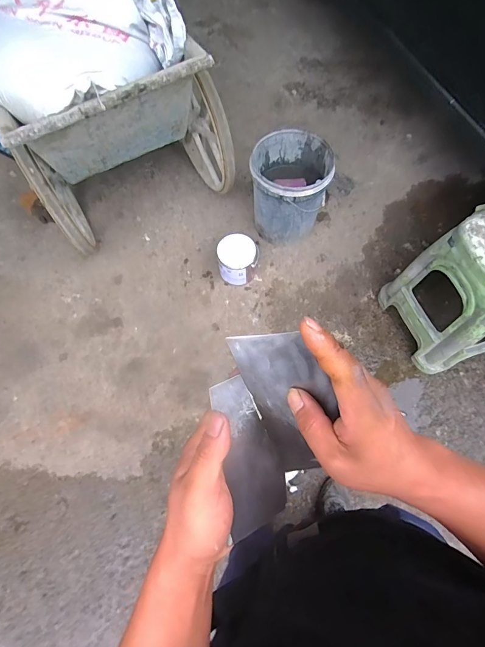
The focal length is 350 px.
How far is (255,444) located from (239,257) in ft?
3.902

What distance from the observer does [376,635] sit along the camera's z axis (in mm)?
232

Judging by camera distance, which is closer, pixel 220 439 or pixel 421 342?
pixel 220 439

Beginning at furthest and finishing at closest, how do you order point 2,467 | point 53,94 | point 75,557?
point 2,467 > point 75,557 > point 53,94

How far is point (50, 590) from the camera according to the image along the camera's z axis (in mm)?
1185

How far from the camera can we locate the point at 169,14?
0.919 metres

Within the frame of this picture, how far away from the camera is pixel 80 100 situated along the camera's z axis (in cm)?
85.9

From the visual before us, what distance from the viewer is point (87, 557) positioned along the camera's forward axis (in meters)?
1.229

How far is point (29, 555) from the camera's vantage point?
122.8 centimetres

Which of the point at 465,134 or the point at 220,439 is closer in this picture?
the point at 220,439

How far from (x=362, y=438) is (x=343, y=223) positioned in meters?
1.628

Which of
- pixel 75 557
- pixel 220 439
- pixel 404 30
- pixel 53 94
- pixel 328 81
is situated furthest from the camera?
pixel 328 81

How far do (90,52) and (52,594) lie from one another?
5.383 ft

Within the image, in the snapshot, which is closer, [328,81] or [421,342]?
[421,342]

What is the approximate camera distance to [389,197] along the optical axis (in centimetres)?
176.7

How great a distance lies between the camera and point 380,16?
1704 millimetres

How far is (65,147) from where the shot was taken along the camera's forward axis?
3.580 feet

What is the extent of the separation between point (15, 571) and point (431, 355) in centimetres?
165.5

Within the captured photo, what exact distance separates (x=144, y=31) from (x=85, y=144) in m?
0.353

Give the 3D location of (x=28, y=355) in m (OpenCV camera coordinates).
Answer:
(-0.906, 0.134, 1.507)

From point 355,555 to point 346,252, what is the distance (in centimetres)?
148.3

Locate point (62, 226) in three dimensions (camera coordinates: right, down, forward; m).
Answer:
(-0.640, -0.344, 1.262)

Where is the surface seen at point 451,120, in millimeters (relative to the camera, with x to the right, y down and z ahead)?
(978, -949, 1646)
